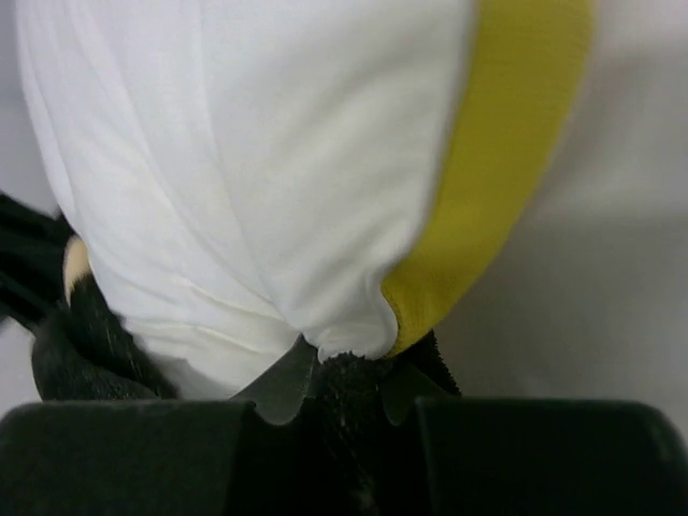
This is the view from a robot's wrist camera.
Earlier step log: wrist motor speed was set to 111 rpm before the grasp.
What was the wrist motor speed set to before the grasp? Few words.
111 rpm

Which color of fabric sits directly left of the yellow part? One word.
White

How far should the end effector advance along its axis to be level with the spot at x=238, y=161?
1.3 inches

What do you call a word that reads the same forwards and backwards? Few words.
A palindrome

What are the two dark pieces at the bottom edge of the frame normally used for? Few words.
Gripping objects

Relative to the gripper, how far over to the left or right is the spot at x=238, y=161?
Left 1.3 inches

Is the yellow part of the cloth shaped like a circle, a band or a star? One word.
Band

